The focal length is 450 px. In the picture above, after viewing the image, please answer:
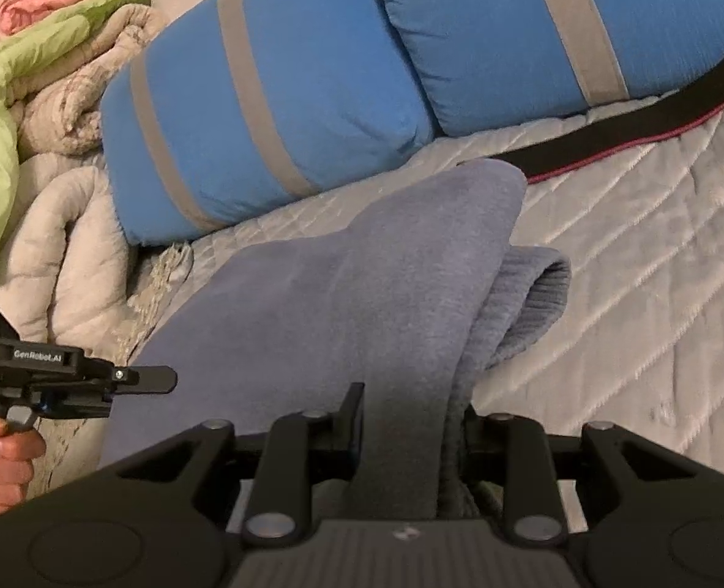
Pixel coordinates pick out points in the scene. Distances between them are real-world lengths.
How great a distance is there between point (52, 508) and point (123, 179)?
2.645 ft

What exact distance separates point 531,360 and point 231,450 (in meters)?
0.20

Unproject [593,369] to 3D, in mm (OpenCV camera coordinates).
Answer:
(119, 40, 211)

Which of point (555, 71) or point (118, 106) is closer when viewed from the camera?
point (555, 71)

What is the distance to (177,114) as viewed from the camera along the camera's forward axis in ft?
2.01

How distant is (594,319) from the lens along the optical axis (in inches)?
9.21

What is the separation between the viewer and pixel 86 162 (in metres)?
0.78

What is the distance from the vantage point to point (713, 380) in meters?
0.16

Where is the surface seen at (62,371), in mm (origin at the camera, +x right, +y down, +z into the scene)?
(-182, 47, 229)

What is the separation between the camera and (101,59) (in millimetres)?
769

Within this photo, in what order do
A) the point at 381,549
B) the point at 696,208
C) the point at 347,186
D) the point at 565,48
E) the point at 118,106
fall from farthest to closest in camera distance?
the point at 118,106, the point at 347,186, the point at 565,48, the point at 696,208, the point at 381,549

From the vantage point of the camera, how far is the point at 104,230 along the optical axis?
0.73 meters

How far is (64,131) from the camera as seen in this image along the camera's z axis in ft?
2.33

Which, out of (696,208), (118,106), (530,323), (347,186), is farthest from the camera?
(118,106)

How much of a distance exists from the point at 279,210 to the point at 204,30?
0.29 meters

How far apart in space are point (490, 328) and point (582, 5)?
0.36 metres

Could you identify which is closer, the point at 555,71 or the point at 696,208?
the point at 696,208

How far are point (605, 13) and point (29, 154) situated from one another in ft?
3.26

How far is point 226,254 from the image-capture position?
661mm

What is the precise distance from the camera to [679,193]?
25.6 centimetres

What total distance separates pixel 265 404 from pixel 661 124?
35.8cm

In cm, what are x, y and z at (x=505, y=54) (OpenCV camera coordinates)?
(13.6, -23.5, 38.6)

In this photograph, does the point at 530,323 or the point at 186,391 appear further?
the point at 186,391
